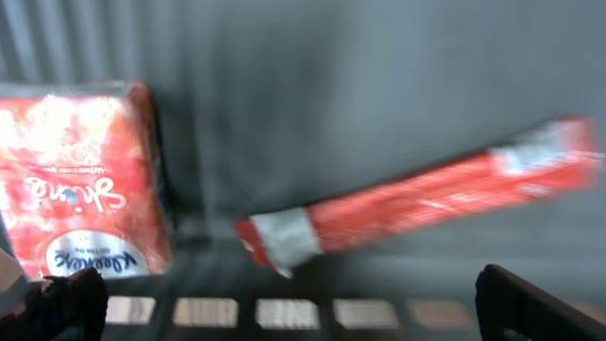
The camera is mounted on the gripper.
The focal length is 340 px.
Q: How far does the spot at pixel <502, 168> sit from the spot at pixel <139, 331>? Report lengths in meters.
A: 0.167 meters.
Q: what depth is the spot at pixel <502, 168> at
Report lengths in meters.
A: 0.144 meters.
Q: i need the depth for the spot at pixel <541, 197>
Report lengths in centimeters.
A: 16.3 centimeters.
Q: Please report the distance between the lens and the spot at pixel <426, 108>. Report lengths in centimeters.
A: 13.7 centimeters.
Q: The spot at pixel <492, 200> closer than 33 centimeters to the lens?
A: Yes.
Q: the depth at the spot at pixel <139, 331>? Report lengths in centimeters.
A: 14.1 centimeters.
